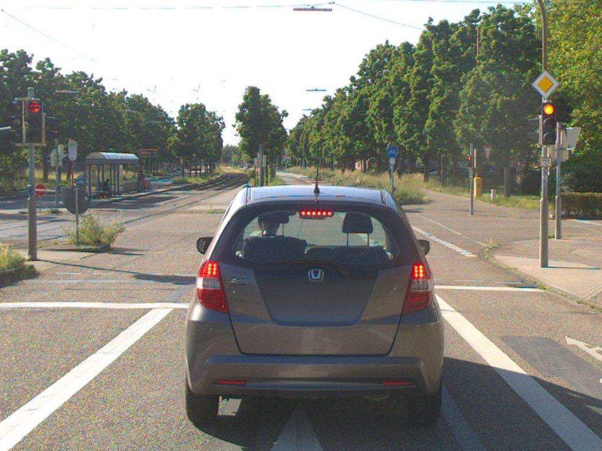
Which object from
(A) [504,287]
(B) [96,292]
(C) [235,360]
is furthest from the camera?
(A) [504,287]

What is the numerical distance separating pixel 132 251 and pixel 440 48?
48.0m

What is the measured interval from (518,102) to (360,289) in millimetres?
48007

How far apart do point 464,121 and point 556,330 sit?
149 feet

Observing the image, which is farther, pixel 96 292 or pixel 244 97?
pixel 244 97

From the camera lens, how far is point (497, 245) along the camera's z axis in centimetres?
2488

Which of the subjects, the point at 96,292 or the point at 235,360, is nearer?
the point at 235,360

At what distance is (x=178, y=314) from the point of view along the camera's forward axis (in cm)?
1144

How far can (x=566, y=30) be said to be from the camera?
59.1 metres

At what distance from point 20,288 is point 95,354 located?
6268 millimetres

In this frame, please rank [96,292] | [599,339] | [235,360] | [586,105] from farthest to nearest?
[586,105] > [96,292] > [599,339] > [235,360]

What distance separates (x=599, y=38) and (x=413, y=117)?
2410 centimetres

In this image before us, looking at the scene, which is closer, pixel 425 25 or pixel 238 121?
pixel 238 121

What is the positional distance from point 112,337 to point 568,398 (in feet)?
15.4

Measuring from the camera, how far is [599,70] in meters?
53.0

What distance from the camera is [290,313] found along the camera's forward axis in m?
5.75

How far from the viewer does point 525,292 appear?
14.3m

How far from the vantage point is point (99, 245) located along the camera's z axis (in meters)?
22.2

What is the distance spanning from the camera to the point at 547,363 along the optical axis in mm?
8469

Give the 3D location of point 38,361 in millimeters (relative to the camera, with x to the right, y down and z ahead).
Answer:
(-2292, 1128, 8420)

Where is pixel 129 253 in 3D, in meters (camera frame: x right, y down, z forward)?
(-3.85, 0.60, 21.44)

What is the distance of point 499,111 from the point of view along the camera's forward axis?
51.5m

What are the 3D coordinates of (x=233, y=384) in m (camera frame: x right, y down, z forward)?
(-0.39, 0.89, 5.63)
